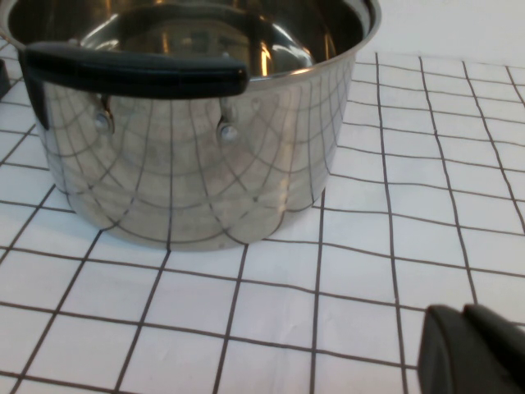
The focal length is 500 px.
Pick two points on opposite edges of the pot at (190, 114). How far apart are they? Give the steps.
Physical size: about 18.2 cm
Edges: (37, 124), (340, 124)
Size in pixels = 340 - 37 = 303 px
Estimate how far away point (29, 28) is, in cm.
30.6
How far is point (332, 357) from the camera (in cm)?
27.0
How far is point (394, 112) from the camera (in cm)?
45.0
